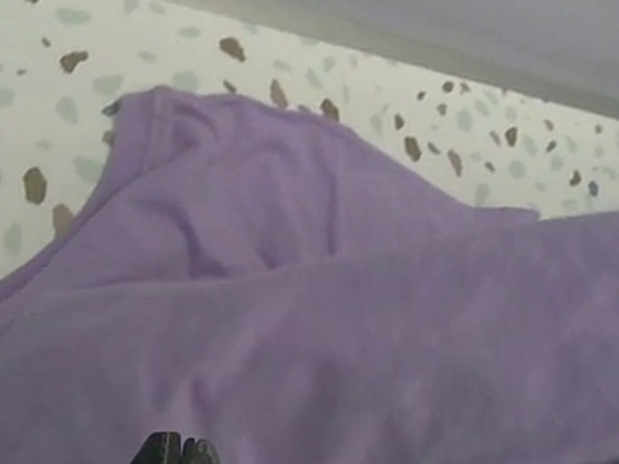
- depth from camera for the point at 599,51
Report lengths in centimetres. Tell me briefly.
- Around 69.7 centimeters.
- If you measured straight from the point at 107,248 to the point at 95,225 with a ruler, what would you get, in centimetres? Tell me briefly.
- approx 1.4 centimeters
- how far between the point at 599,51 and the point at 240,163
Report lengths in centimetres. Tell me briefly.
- Around 37.3 centimeters, point to point.
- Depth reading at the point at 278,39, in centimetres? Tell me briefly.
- I'd say 53.1 centimeters.
